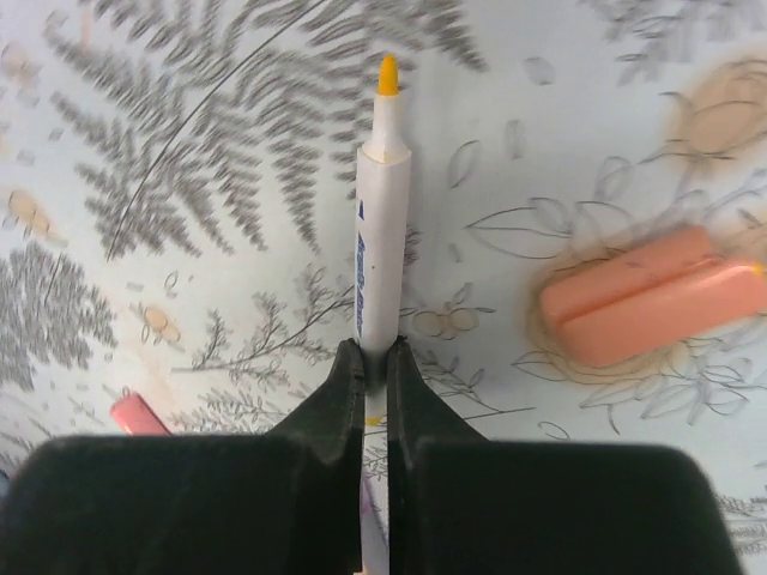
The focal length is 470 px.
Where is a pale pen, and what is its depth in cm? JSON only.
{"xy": [384, 240], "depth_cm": 12.1}
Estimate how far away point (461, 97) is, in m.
0.108
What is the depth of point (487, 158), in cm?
11.4
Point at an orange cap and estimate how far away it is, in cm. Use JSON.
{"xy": [647, 298], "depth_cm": 10.3}
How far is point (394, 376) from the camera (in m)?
0.111
